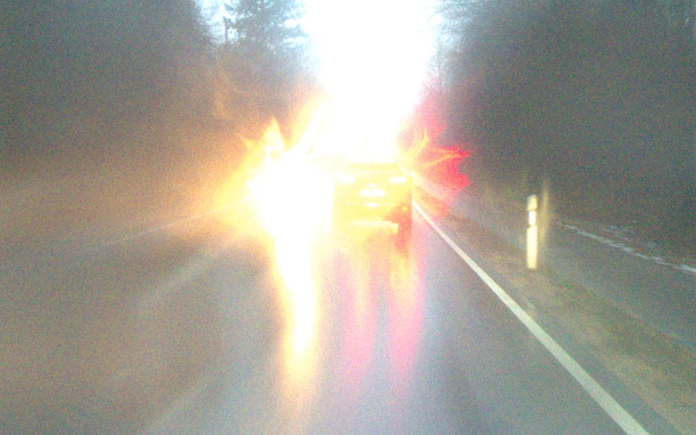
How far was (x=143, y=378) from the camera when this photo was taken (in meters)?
7.33

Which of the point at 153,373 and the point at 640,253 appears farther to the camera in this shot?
the point at 640,253

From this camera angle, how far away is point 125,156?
55.4 m

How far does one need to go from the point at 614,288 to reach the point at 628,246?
8.48 m

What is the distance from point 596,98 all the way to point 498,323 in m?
37.5

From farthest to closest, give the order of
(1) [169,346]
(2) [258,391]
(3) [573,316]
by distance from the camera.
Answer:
1. (3) [573,316]
2. (1) [169,346]
3. (2) [258,391]

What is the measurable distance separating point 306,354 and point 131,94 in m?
49.4

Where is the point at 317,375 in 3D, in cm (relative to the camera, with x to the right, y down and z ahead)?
(-22, 109, 737)

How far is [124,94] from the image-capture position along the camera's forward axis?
5543 centimetres

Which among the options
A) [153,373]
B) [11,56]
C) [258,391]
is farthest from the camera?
[11,56]

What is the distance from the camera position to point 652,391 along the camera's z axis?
707 cm

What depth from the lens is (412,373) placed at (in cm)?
722

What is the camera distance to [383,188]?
2085 centimetres

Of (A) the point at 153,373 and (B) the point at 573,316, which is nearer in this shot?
(A) the point at 153,373

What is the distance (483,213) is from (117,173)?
141 feet

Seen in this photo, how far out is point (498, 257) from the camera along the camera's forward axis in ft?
56.0

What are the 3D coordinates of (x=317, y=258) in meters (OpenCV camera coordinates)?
(-0.61, 0.82, 20.89)

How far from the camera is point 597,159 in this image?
1783 inches

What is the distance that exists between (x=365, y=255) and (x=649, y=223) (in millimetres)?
15388

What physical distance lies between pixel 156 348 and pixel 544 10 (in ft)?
109

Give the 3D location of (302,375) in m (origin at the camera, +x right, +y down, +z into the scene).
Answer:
(-0.33, 1.10, 7.39)

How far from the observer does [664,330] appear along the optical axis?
977 centimetres

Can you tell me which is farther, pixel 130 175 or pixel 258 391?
pixel 130 175
